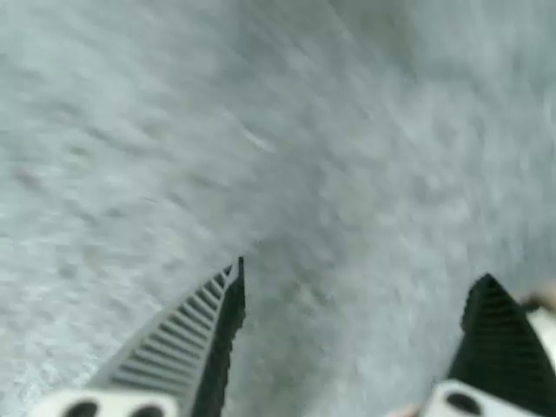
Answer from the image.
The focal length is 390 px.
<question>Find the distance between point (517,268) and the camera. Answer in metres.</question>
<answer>0.202 metres, roughly.</answer>
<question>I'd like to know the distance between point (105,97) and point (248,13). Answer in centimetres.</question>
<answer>6.7 centimetres</answer>
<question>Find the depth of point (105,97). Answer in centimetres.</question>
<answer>Around 16.1 centimetres.</answer>
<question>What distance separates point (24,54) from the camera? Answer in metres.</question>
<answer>It's 0.153 metres away.</answer>
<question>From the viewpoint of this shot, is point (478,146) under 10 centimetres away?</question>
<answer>No</answer>
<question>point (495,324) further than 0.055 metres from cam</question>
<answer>Yes</answer>
